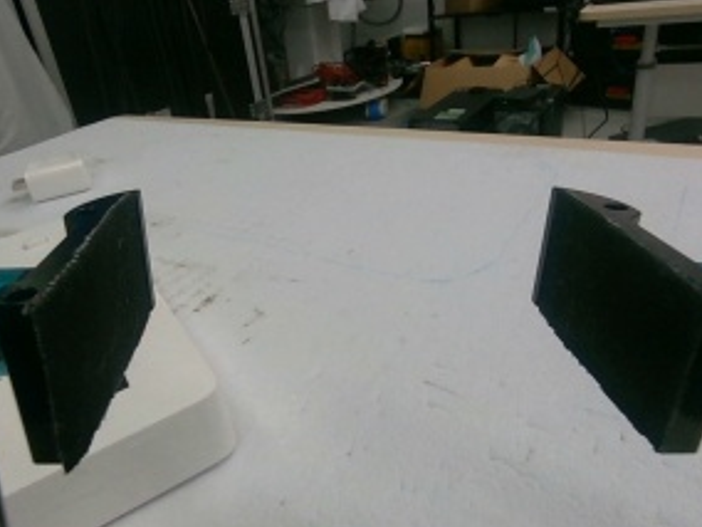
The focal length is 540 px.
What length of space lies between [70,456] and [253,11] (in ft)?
9.556

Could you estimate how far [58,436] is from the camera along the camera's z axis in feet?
0.236

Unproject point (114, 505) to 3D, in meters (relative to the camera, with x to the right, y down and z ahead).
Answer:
(-0.074, 0.076, 0.163)

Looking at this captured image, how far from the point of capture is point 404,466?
17.8cm

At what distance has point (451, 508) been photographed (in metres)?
0.164

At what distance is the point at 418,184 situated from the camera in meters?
0.379

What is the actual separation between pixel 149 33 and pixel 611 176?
7.032 feet

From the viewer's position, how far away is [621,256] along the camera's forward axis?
0.089 metres

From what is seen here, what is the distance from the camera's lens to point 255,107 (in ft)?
9.477

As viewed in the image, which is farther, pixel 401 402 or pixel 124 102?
pixel 124 102

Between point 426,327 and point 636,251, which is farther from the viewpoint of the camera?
point 426,327

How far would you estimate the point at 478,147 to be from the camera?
1.410ft

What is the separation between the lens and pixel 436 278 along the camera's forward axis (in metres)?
0.273

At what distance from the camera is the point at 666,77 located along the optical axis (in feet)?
5.385

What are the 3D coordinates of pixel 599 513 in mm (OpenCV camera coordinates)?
(70, 70, 160)

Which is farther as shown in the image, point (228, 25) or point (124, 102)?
point (228, 25)

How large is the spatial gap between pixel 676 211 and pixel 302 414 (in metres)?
0.237

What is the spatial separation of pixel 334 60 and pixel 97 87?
5.912ft

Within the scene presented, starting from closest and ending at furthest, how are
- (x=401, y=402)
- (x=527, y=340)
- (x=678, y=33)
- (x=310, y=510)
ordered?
(x=310, y=510) → (x=401, y=402) → (x=527, y=340) → (x=678, y=33)

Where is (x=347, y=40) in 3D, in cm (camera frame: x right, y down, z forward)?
(-2.9, -145.9, 349.7)

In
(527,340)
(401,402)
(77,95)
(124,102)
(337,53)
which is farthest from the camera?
(337,53)

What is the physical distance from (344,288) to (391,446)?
0.103 meters

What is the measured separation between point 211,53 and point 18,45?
37.62 inches
